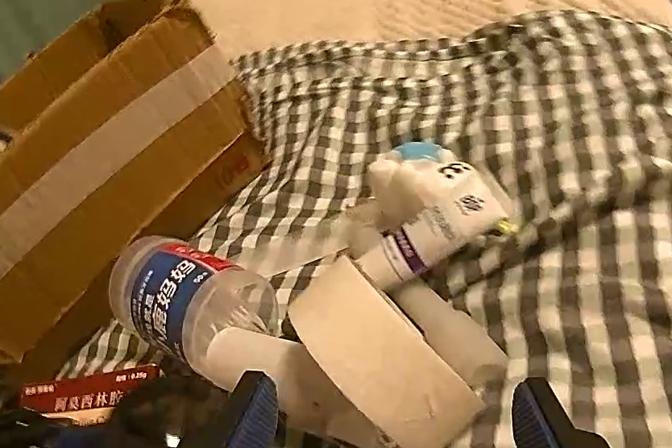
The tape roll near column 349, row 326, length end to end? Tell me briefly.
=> Around 0.07 m long.
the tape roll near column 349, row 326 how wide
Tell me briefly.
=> Looks like 0.03 m.
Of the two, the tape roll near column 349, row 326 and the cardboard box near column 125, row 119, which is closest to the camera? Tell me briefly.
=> It's the tape roll.
